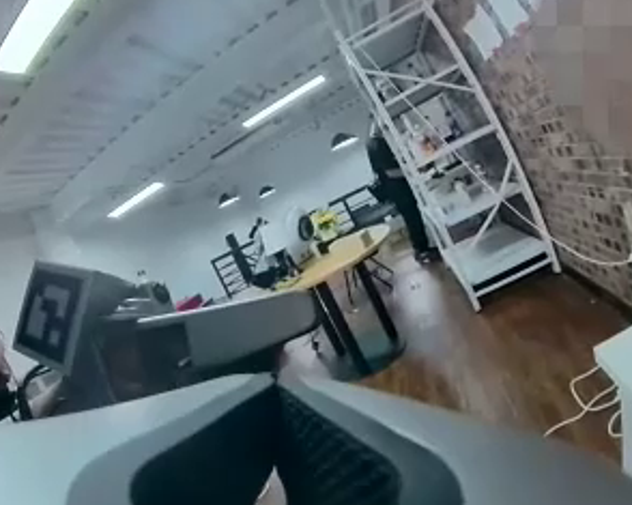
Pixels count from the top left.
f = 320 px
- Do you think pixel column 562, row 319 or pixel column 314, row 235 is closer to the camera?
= pixel column 562, row 319
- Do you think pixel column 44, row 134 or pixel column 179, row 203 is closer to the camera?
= pixel column 44, row 134
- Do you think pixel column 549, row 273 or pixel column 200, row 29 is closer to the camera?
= pixel column 549, row 273
